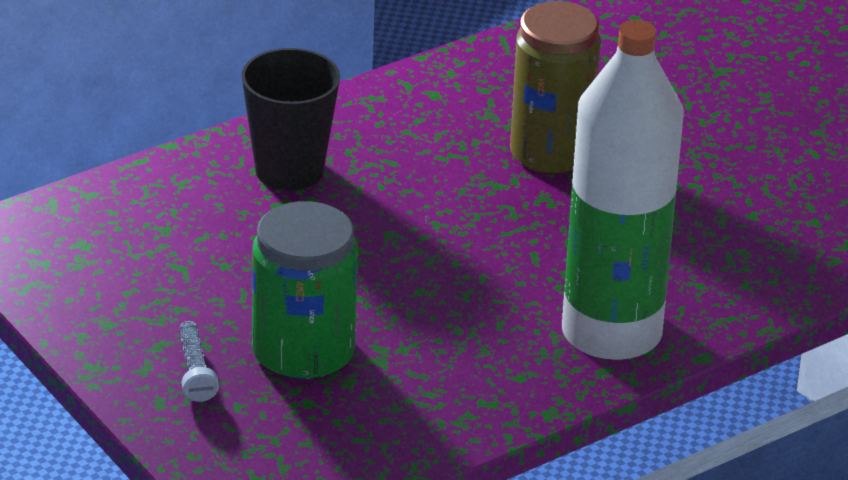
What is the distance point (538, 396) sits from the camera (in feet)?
9.842

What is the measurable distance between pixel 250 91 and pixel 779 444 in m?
0.748

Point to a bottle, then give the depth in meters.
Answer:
(622, 202), 2.943 meters

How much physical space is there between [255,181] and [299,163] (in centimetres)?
5.4

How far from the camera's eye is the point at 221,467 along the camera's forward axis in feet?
9.553

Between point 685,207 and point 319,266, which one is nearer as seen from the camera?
point 319,266

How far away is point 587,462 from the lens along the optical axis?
438.9cm

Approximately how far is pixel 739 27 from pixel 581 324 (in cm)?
54.4

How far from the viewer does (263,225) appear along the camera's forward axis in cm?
296.1

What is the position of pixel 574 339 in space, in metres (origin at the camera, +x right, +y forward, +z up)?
(0.130, 3.052, -0.086)

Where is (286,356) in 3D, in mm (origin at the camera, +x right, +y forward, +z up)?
(-116, 2988, -99)

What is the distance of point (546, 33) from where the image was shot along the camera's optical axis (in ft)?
10.431

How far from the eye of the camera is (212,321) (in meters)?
3.066

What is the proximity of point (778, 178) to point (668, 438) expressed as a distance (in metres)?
1.205

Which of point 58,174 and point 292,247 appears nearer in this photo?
point 292,247

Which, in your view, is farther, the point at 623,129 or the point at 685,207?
the point at 685,207

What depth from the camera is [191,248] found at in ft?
10.331

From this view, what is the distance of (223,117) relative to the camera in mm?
4854
